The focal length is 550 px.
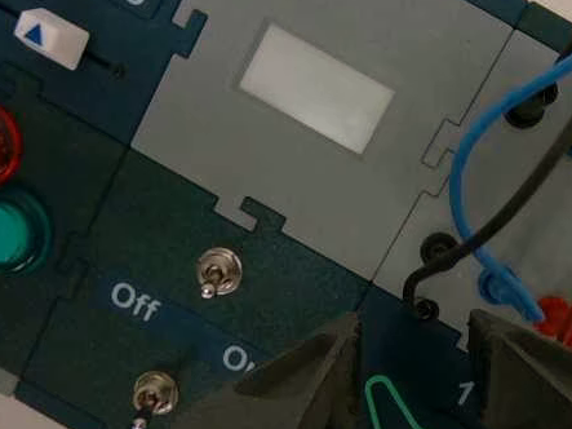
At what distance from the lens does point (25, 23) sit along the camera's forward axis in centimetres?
19.8

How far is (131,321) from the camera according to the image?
8.50 inches

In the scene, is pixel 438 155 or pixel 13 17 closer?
pixel 438 155

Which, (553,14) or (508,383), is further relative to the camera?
(553,14)

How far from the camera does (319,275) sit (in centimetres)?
19.7

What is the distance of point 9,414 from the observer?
1.108 feet

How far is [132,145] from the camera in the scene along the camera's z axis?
0.210 m

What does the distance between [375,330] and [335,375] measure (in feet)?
0.305

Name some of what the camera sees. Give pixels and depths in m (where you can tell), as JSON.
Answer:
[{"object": "black wire", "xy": [524, 198]}, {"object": "blue lead", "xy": [459, 172], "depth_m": 0.180}]

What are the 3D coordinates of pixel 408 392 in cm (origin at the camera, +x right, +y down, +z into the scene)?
(4.4, 6.5, 19.2)

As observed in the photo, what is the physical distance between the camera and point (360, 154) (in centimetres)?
19.1

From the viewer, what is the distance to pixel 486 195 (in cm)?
18.1

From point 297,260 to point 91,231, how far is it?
0.253 ft

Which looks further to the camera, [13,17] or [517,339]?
[13,17]

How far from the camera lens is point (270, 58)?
19.6cm

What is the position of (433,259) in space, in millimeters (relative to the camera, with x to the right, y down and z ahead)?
(51, 16, 185)

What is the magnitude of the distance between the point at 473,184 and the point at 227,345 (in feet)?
0.350

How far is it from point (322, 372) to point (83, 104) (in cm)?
15.4
